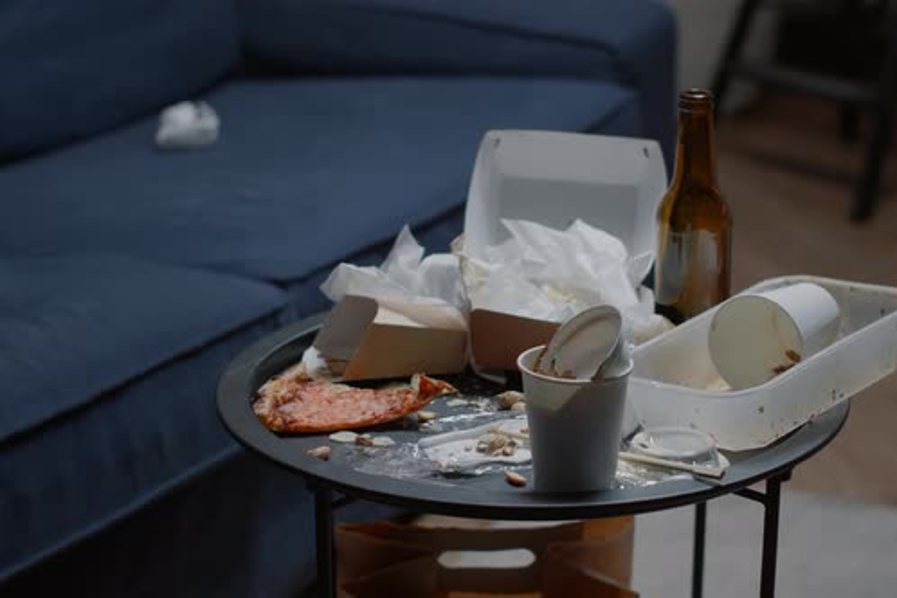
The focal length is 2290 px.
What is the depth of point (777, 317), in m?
1.911
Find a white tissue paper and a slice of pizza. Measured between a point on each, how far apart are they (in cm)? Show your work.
White tissue paper: pixel (562, 276), depth ≈ 197.9 cm
Slice of pizza: pixel (337, 402), depth ≈ 190.9 cm
Offset in the image plane ≈ 21.6 cm
Depth offset = 197.9 - 190.9 = 7.0 cm
Distance = sqrt(offset in the image plane^2 + depth offset^2) = sqrt(21.6^2 + 7.0^2) = 22.7 cm
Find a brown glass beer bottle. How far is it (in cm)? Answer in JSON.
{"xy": [694, 220], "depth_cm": 201.3}
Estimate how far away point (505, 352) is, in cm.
195.5
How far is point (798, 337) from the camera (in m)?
1.891
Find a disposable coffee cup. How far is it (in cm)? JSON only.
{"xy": [573, 427], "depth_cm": 172.9}
